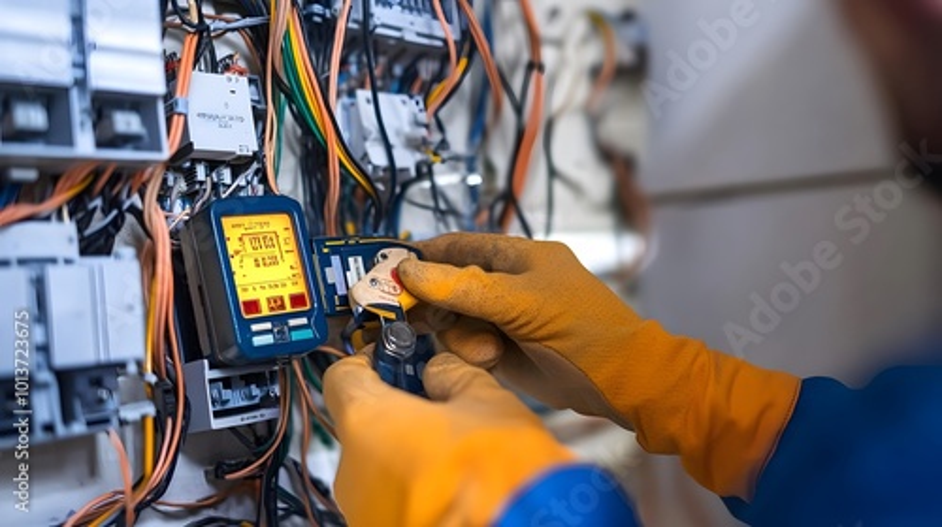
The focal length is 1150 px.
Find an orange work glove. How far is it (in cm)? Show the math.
Position in the image: (601, 354)
Edges: (406, 260), (771, 448)
Size in pixels = √((771 − 406)² + (448 − 260)²) = 411 px
Actual size ≈ 27.8 cm
Distance = focal length × actual size ÷ size in pixels = 1150 × 27.8 ÷ 411 = 77.8 cm
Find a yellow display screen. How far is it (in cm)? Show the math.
Position in the image: (266, 264)
Edges: (249, 217), (283, 313)
Size in pixels = √((283 − 249)² + (313 − 217)²) = 102 px
Actual size ≈ 6.6 cm
Distance = focal length × actual size ÷ size in pixels = 1150 × 6.6 ÷ 102 = 74.4 cm
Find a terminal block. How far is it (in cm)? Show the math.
Position in the image: (230, 394)
Edges: (187, 396), (279, 394)
Size in pixels = √((279 − 187)² + (396 − 394)²) = 92 px
Actual size ≈ 6.1 cm
Distance = focal length × actual size ÷ size in pixels = 1150 × 6.1 ÷ 92 = 76.2 cm
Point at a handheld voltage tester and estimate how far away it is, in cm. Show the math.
Position in the image: (253, 281)
Edges: (234, 200), (270, 360)
Size in pixels = √((270 − 234)² + (360 − 200)²) = 164 px
Actual size ≈ 10.5 cm
Distance = focal length × actual size ÷ size in pixels = 1150 × 10.5 ÷ 164 = 73.6 cm
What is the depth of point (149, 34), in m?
0.695
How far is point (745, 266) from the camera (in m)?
1.032
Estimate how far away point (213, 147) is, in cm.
75.1
